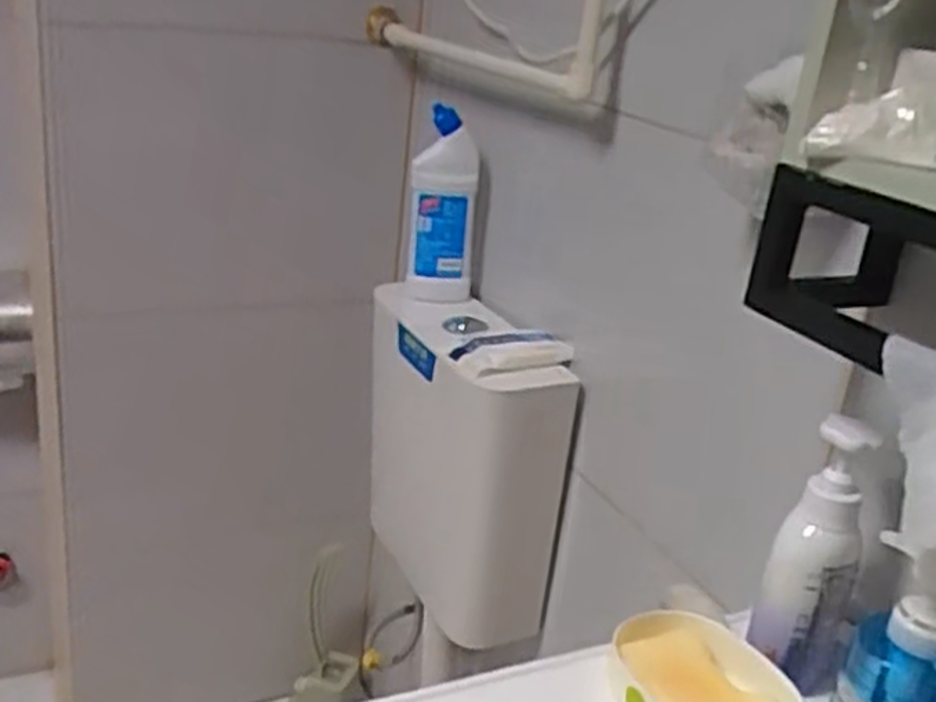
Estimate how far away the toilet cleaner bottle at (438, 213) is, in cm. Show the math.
Opposite edges: (449, 105), (434, 301)
Physical size ~ 25.0 cm
Apparent size = sqrt((449 - 434)**2 + (301 - 105)**2) = 197 px
Focal length ~ 970 px
Distance from the camera = focal length * physical size / apparent size = 970 * 25.0 / 197 = 123.1 cm
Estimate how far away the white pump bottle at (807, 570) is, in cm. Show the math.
Opposite edges: (844, 415), (786, 675)
Physical size ~ 19.4 cm
Apparent size = sqrt((844 - 786)**2 + (675 - 415)**2) = 266 px
Distance from the camera = focal length * physical size / apparent size = 970 * 19.4 / 266 = 70.7 cm
